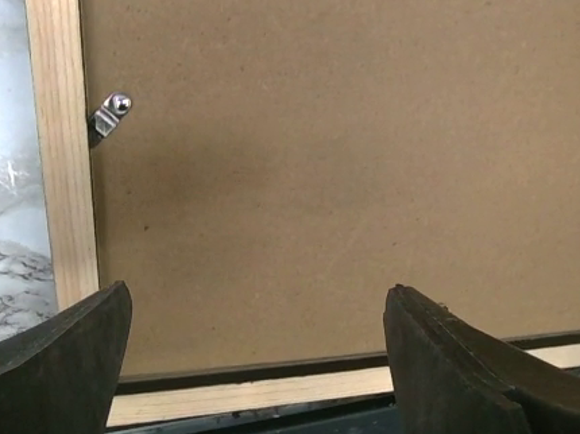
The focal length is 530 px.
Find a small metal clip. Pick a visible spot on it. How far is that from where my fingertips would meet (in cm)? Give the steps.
Where the fingertips would meet: at (260, 299), depth ~ 14.9 cm
Small metal clip: at (115, 105), depth ~ 18.7 cm
Ahead = object depth - fingertip depth = 18.7 - 14.9 = 3.8 cm
Right of the fingertips ~ -5.3 cm
Down from the fingertips ~ -6.4 cm
Distance = sqrt(ahead**2 + right**2 + down**2) = sqrt(3.8**2 + (-5.3)**2 + (-6.4)**2) = 9.1 cm
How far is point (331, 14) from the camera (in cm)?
19.4
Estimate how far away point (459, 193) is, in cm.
22.8
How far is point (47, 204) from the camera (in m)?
0.188
